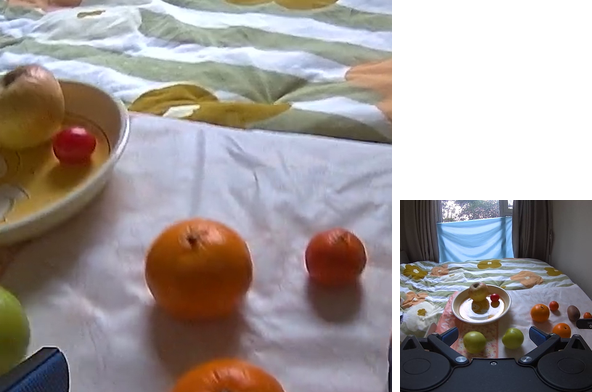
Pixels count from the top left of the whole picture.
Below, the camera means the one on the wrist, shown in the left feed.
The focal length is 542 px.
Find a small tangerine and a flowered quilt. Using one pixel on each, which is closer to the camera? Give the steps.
Small tangerine: pixel (336, 256), depth ≈ 31.2 cm
Flowered quilt: pixel (291, 28), depth ≈ 97.5 cm
Compare the depths: 31.2 < 97.5
Closer: small tangerine
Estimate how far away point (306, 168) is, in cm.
40.1
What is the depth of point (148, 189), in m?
0.394
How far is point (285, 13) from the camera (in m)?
1.015
